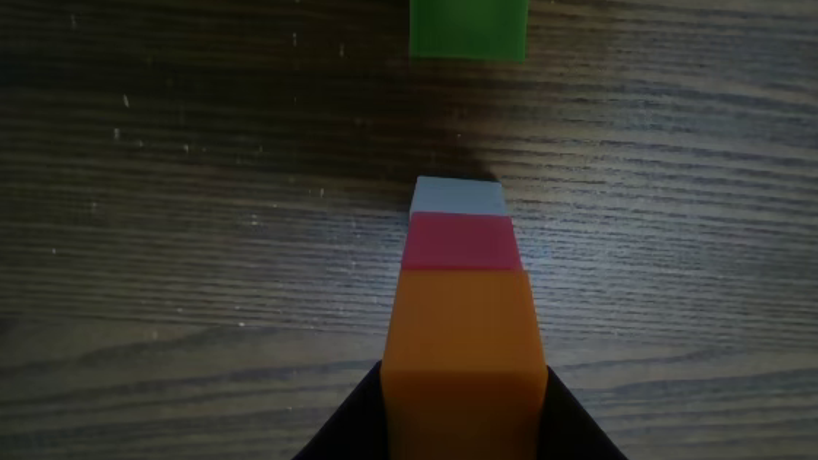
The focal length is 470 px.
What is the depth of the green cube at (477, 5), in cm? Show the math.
Real size ≈ 2.5 cm
Edge pixels: (411, 3), (526, 7)
Size in the image = √((526 - 411)² + (7 - 3)²) = 115 px
Distance from the camera = focal length · real size / size in the image = 470 · 2.5 / 115 = 10.2 cm
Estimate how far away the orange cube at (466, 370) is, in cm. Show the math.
Real size ≈ 2.7 cm
Edge pixels: (381, 370), (546, 370)
Size in the image = 546 - 381 = 165 px
Distance from the camera = focal length · real size / size in the image = 470 · 2.7 / 165 = 7.7 cm
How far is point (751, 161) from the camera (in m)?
0.143
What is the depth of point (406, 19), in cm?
12.7
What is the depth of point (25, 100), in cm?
13.5
